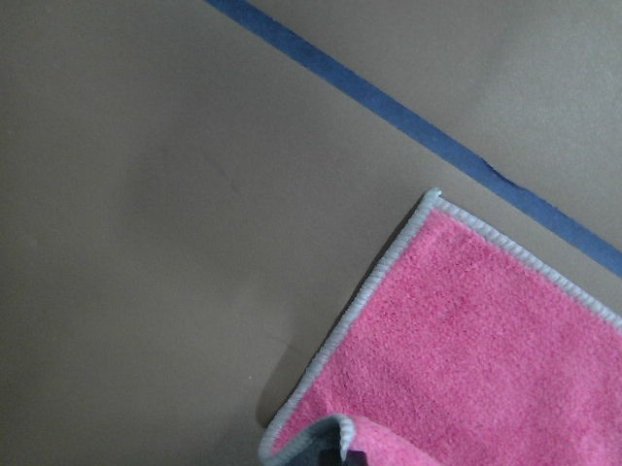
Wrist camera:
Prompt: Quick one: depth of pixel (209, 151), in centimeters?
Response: 20.7 centimeters.

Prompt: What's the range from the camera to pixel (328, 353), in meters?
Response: 0.210 meters.

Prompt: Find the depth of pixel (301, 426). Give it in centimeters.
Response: 20.9 centimeters.

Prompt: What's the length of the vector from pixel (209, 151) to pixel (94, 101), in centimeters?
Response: 5.6 centimeters.

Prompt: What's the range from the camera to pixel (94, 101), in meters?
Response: 0.205 meters.

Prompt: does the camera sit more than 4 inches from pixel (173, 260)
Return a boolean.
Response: True

